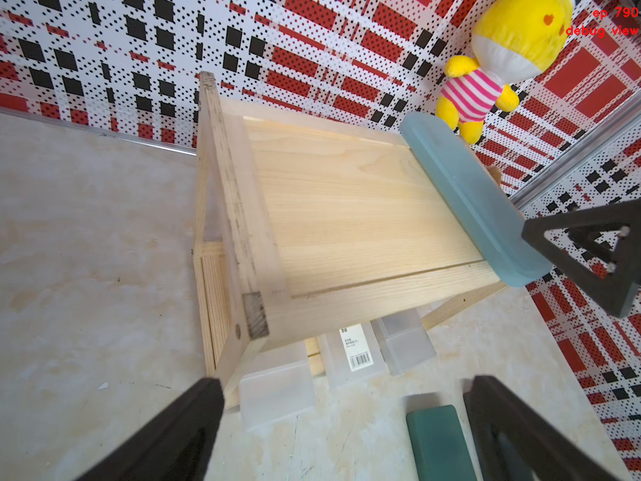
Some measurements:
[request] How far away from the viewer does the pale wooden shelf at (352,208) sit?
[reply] Looks like 209 mm.
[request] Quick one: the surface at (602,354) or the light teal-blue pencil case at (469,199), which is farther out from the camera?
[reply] The surface at (602,354), by depth.
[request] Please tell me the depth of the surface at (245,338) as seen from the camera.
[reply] I'd say 125 mm.
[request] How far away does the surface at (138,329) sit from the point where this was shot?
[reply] Close to 307 mm.
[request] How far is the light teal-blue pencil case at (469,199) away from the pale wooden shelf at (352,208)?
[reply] I'd say 133 mm.
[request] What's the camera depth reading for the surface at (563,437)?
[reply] 61 mm, roughly.
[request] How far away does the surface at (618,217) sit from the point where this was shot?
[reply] 148 mm or so.
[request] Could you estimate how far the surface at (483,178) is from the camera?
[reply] Somewhere near 294 mm.
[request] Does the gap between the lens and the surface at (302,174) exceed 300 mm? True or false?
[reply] False
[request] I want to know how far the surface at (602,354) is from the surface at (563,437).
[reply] Roughly 782 mm in a straight line.
